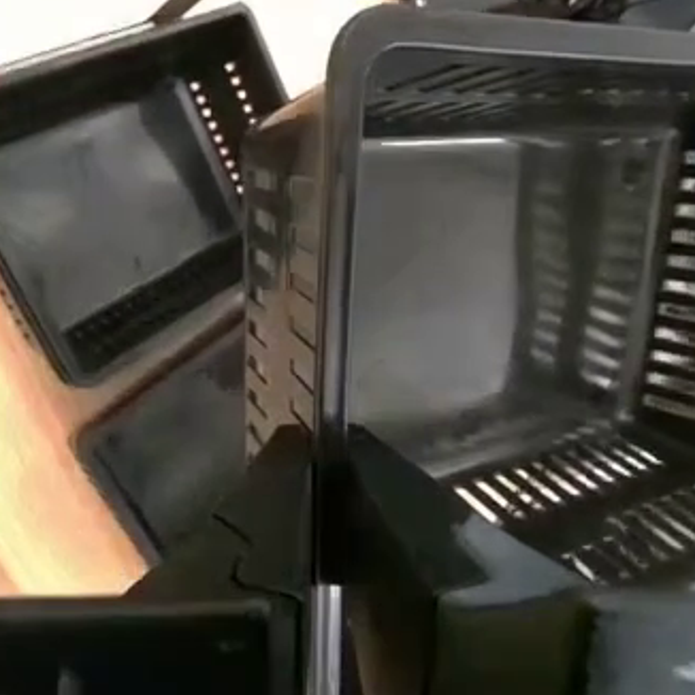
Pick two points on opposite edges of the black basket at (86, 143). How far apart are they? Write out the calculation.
Real size ≈ 11.3 cm
Edges: (83, 52), (175, 320)
Size in the image = √((175 − 83)² + (320 − 52)²) = 283 px
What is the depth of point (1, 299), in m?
0.311
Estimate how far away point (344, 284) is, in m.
0.091
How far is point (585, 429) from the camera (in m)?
0.201
